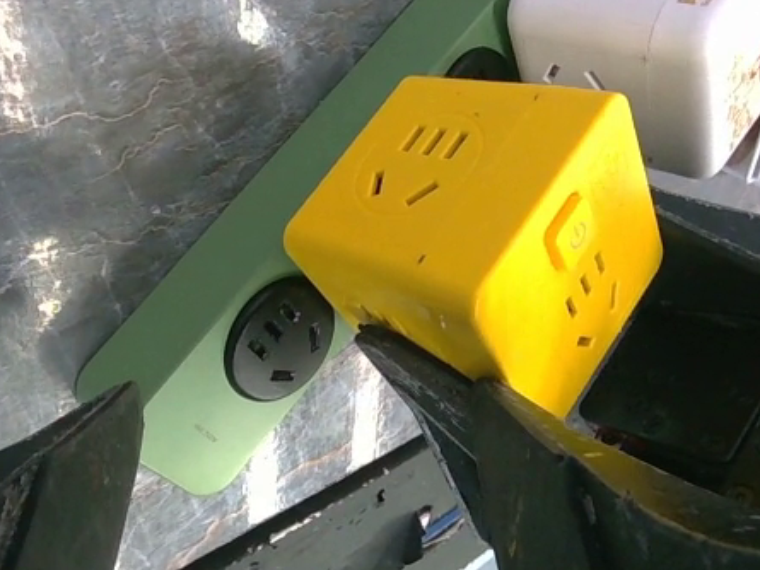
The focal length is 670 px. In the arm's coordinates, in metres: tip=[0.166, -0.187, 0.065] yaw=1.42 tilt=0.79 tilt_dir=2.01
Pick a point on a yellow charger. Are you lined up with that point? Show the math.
Yellow charger: pixel (480, 226)
Where the gripper would land, going straight down: (230, 342)
Offset right in the picture ≈ 0.025 m
Offset up in the picture ≈ 0.040 m
Picture right, in the arm's axes = (cos(yaw), sin(yaw)) = (cos(1.42), sin(1.42)) = (0.150, 0.989)
Picture up, in the arm's axes = (-sin(yaw), cos(yaw)) = (-0.989, 0.150)
Move = offset right × picture right + offset up × picture up = 0.025 × (0.150, 0.989) + 0.040 × (-0.989, 0.150) = (-0.036, 0.031) m
Goal = tip + move = (0.166, -0.187) + (-0.036, 0.031) = (0.130, -0.156) m
Length of the move = √((-0.036)² + 0.031²) = 0.048 m
Lined up (within 0.02 m)? 0.048 ≥ 0.02, so no
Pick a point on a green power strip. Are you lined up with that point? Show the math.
Green power strip: pixel (204, 430)
Where the gripper would land, going straight down: (230, 342)
Offset right in the picture ≈ -0.008 m
Offset up in the picture ≈ -0.025 m
Picture right, in the arm's axes = (cos(yaw), sin(yaw)) = (cos(1.42), sin(1.42)) = (0.150, 0.989)
Picture up, in the arm's axes = (-sin(yaw), cos(yaw)) = (-0.989, 0.150)
Move = offset right × picture right + offset up × picture up = -0.008 × (0.150, 0.989) + (-0.025) × (-0.989, 0.150) = (0.024, -0.012) m
Goal = tip + move = (0.166, -0.187) + (0.024, -0.012) = (0.190, -0.199) m
Length of the move = √(0.024² + (-0.012)²) = 0.027 m
Lined up (within 0.02 m)? 0.027 ≥ 0.02, so no
